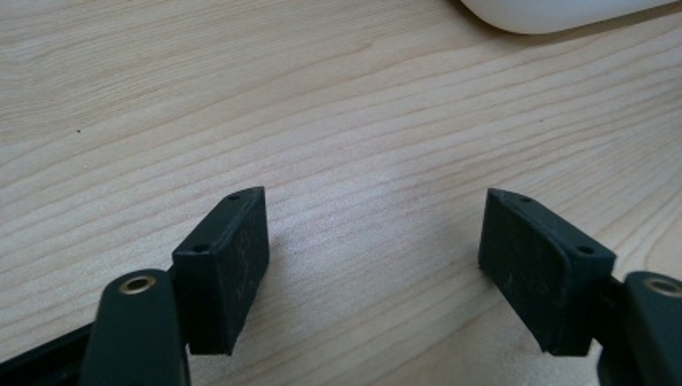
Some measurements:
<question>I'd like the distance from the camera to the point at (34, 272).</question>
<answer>4.0 inches.</answer>
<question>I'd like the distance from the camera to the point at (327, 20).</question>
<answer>6.5 inches.</answer>
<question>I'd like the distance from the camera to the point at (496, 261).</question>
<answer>3.4 inches.</answer>
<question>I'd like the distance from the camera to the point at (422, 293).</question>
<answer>3.9 inches.</answer>
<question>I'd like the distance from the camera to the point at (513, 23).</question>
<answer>5.7 inches.</answer>
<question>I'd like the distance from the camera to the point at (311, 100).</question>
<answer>5.4 inches.</answer>
